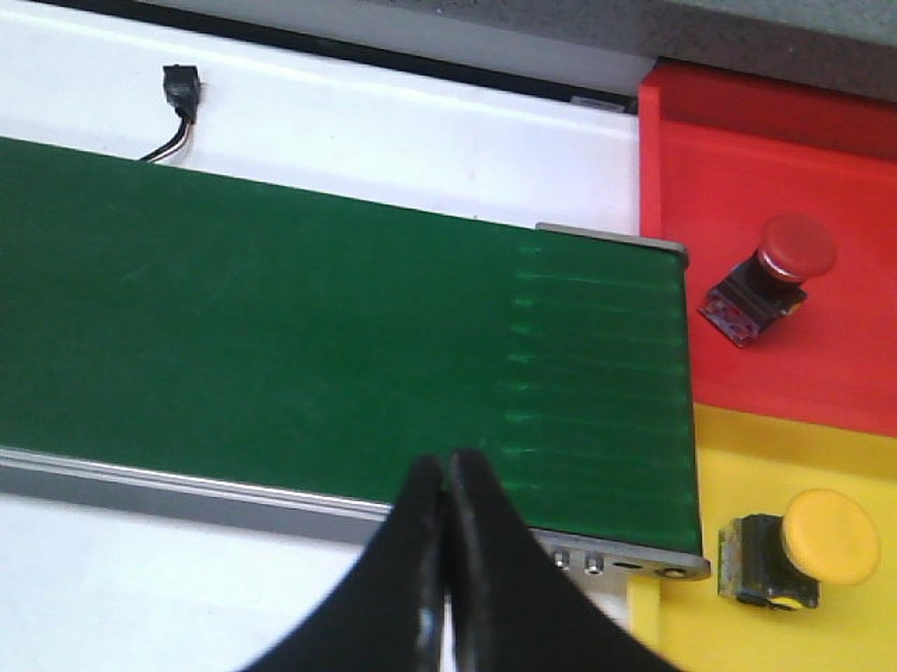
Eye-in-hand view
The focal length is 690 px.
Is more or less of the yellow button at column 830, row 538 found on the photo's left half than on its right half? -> less
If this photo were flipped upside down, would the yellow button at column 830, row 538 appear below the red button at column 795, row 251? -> no
